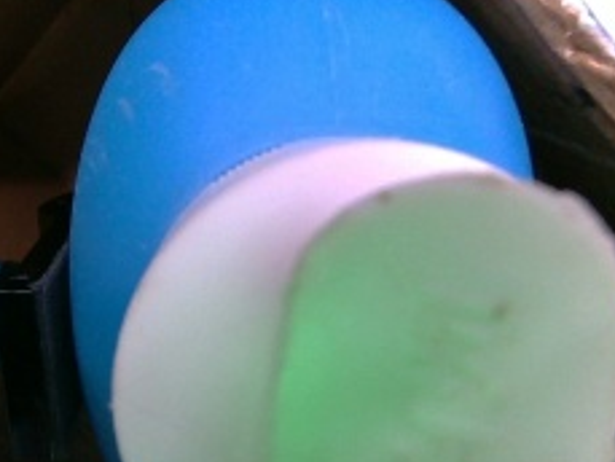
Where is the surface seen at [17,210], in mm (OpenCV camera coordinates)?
(-82, -6, 154)

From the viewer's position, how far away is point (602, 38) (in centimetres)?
6.7

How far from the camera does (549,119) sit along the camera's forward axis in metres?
0.07

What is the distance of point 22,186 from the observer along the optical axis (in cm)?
17.2

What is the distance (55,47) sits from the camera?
0.20m

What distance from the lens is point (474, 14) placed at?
0.07 metres

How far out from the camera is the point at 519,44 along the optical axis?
7.5 cm

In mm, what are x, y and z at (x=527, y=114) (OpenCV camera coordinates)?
(28, -15, 81)

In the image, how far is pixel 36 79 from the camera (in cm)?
20.2

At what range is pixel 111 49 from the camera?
0.21 metres

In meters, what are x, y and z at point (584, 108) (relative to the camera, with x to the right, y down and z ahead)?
(0.033, -0.015, 0.075)

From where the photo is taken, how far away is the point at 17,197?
161 mm
